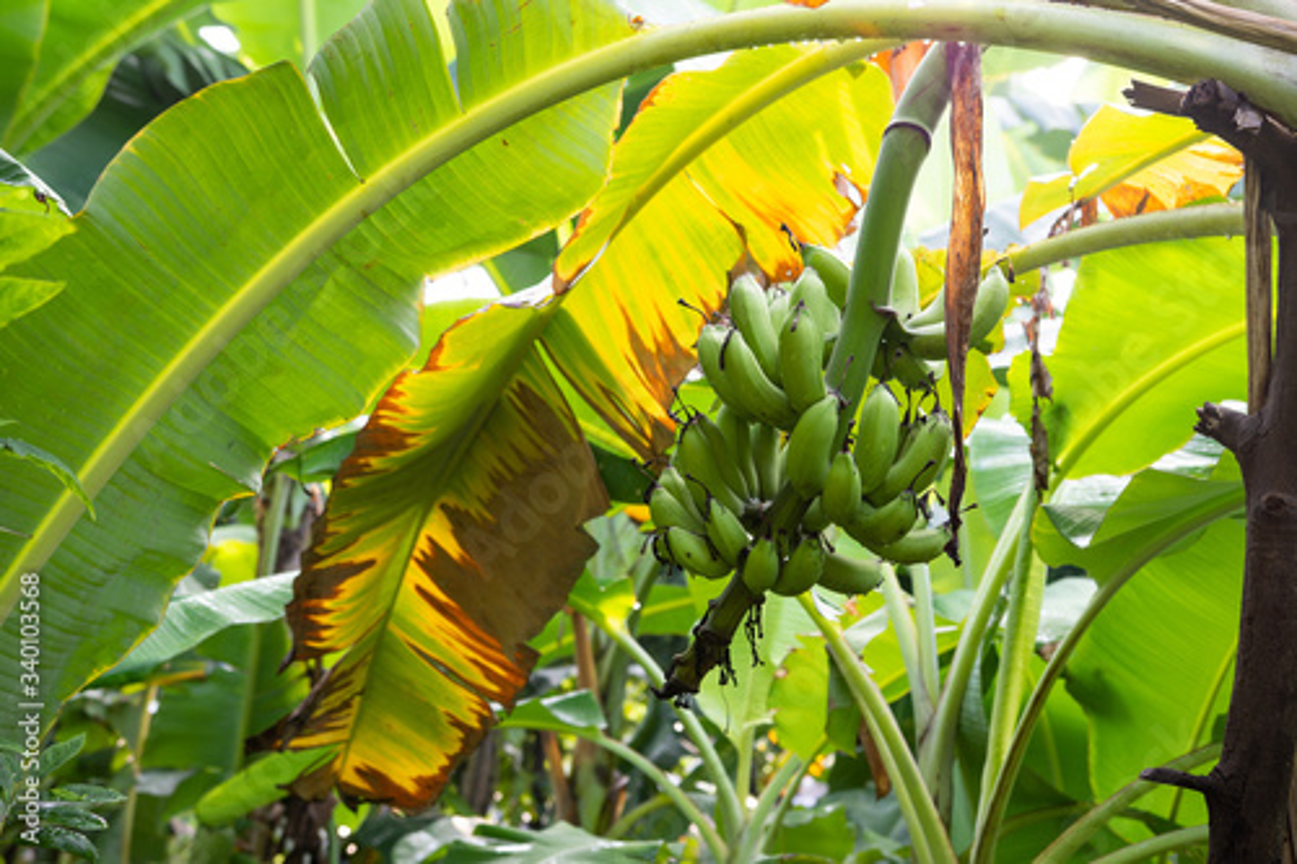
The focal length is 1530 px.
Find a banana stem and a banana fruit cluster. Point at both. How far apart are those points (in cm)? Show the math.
Banana stem: at (883, 229), depth ≈ 145.3 cm
Banana fruit cluster: at (805, 437), depth ≈ 142.0 cm
Difference in the image plane ≈ 21.2 cm
Depth difference = 145.3 - 142.0 = 3.3 cm
Straight-line distance = sqrt(difference in the image plane^2 + depth difference^2) = sqrt(21.2^2 + 3.3^2) = 21.5 cm
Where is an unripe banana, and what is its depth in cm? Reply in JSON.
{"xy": [802, 359], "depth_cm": 146.4}
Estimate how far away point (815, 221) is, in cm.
197.2
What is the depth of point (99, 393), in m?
1.65
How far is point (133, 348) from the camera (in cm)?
166.2
